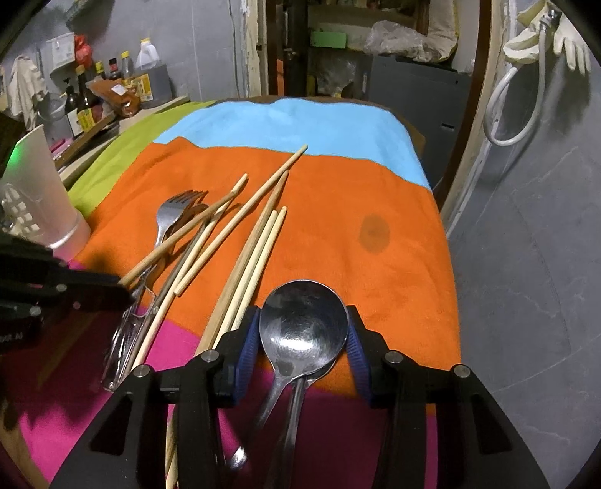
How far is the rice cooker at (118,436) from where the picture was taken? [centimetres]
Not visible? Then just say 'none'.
none
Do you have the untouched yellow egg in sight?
No
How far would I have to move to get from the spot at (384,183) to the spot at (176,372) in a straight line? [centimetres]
19.9
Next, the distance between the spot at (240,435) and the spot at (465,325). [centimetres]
90.6
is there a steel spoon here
Yes
